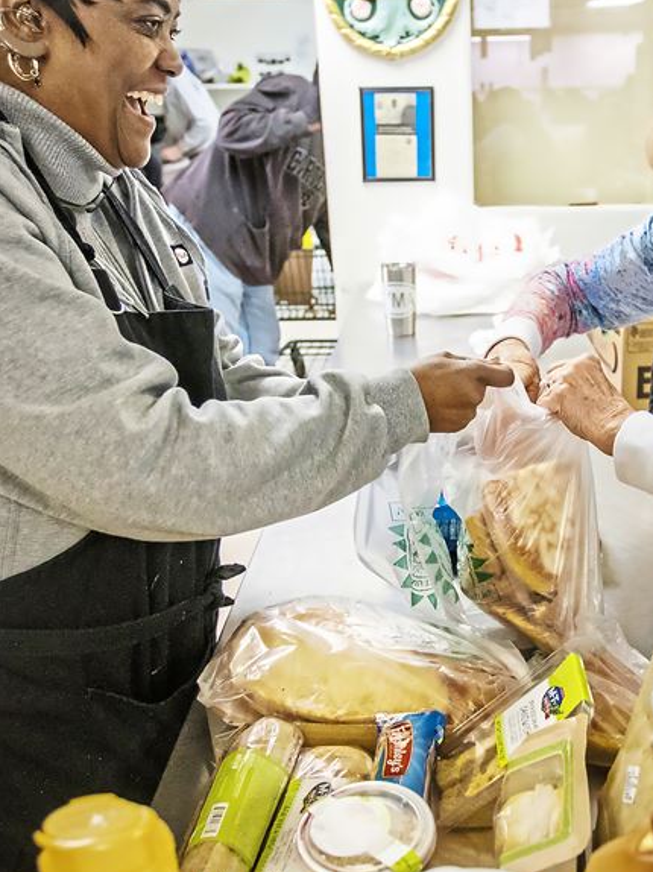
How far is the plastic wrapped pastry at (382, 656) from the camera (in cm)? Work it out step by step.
Opposite edges: (202, 672), (526, 666)
True size ≈ 36.2 cm
Size in the image = √((526 − 202)² + (672 − 666)²) = 324 px
Focal length ≈ 940 px
Depth = focal length × true size / size in the image = 940 × 36.2 / 324 = 105.0 cm
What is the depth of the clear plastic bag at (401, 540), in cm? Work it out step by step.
Opposite edges: (434, 437), (449, 620)
True size ≈ 24.8 cm
Size in the image = √((449 − 434)² + (620 − 437)²) = 184 px
Depth = focal length × true size / size in the image = 940 × 24.8 / 184 = 126.7 cm
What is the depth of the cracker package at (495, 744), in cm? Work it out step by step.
Opposite edges: (581, 656), (436, 815)
True size ≈ 19.3 cm
Size in the image = √((581 − 436)² + (815 − 656)²) = 215 px
Depth = focal length × true size / size in the image = 940 × 19.3 / 215 = 84.4 cm
